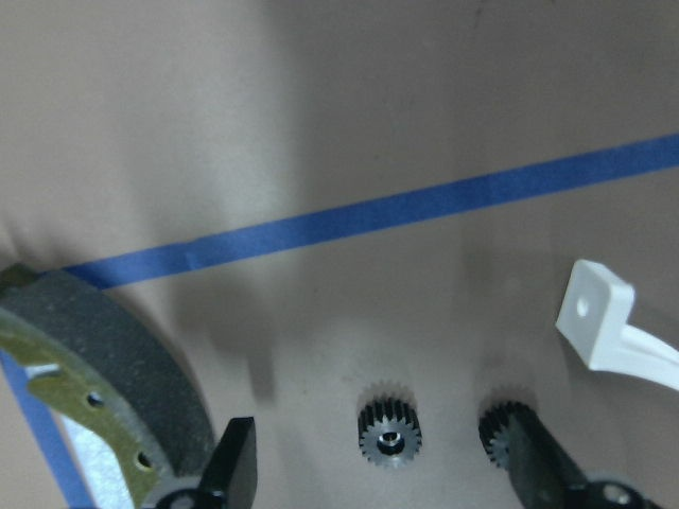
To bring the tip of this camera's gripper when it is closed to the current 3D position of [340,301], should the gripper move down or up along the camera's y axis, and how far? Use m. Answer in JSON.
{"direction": "up", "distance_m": 0.043}

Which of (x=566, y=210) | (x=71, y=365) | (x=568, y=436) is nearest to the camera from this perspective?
(x=71, y=365)

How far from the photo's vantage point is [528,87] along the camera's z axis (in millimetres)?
142

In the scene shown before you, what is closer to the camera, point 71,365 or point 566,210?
point 71,365

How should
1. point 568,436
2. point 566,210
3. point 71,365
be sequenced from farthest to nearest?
1. point 568,436
2. point 566,210
3. point 71,365

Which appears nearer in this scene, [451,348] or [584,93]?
[584,93]

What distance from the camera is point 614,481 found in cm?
10.6

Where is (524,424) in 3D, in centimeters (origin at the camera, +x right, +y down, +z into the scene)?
(5.1, 4.7, 13.8)

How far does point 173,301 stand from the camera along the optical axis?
0.16 metres

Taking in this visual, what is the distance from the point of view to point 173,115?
14.3 centimetres

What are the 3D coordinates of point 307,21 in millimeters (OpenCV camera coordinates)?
(-10, -65, 136)

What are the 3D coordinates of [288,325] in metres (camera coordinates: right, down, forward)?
(-0.018, 0.023, 0.163)

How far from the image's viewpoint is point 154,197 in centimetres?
15.0

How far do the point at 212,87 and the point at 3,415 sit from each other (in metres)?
0.14

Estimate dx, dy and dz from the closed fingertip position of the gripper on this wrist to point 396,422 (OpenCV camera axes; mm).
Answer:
(6, -1, 6)

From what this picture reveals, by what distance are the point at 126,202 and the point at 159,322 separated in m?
0.04

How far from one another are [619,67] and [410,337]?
102 mm

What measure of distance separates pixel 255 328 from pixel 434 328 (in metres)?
0.06

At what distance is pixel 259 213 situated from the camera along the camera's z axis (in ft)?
0.50

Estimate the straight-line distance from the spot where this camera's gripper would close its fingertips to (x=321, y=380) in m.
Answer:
0.03

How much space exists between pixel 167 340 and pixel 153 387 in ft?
0.07

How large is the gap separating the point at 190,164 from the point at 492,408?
13.0 cm

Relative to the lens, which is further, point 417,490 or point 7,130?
point 417,490

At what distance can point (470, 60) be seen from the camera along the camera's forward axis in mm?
140

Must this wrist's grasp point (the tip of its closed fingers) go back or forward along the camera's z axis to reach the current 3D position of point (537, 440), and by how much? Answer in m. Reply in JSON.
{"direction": "back", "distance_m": 0.031}

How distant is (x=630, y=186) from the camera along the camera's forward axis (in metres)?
0.15

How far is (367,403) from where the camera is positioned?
0.567 ft
